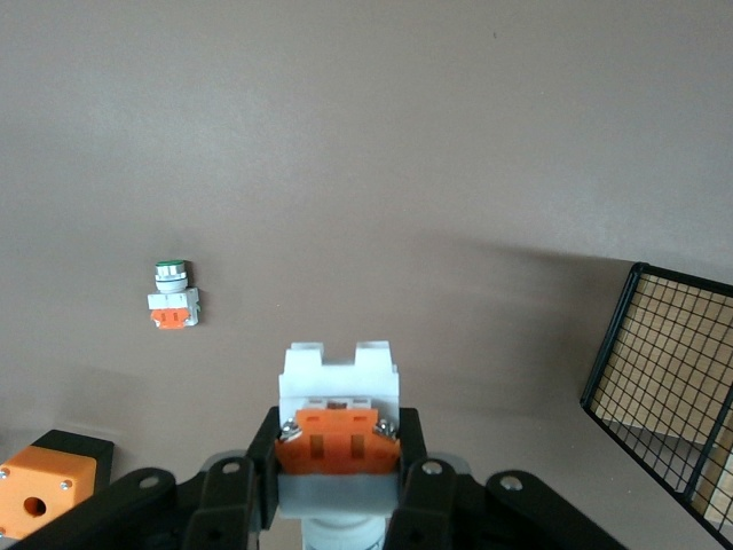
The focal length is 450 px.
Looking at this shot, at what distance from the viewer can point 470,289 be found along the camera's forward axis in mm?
435

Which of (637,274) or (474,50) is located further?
(637,274)

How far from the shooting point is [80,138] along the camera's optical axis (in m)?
0.412

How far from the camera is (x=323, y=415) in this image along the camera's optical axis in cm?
13.2

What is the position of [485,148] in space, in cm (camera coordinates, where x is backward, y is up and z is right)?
(-41.0, 12.1, 10.6)

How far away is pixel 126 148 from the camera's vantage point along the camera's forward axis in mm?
414

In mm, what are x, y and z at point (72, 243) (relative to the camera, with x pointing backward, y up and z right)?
(-431, 36, -291)

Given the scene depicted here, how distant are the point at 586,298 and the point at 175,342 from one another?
414 mm

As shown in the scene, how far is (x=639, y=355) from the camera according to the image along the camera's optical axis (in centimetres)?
41.6

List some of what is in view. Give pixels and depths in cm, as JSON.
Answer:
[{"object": "red button", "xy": [339, 407], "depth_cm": 13.7}]

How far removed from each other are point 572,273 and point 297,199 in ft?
0.902

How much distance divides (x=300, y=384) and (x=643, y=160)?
0.411 metres

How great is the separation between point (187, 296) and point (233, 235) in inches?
2.81

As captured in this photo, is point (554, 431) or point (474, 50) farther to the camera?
point (554, 431)

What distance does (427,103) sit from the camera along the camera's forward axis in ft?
1.322

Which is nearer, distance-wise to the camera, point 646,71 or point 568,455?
point 646,71

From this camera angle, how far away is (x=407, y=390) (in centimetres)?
45.5

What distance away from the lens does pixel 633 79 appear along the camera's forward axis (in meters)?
0.397
